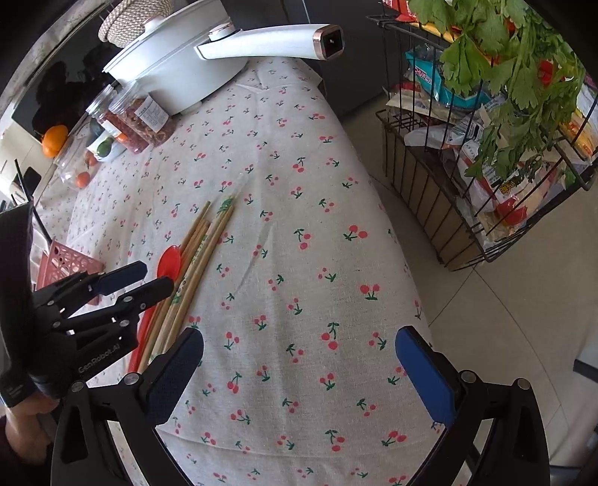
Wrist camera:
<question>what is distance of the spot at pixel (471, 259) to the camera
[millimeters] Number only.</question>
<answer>275</answer>
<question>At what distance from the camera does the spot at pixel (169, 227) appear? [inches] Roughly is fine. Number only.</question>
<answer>9</answer>
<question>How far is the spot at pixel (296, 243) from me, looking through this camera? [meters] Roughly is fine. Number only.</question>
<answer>0.18</answer>
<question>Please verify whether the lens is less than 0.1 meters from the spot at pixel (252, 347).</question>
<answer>no</answer>
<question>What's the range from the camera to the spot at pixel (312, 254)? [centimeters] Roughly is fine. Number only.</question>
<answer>17</answer>
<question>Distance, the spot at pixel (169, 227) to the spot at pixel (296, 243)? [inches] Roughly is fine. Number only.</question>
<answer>6</answer>
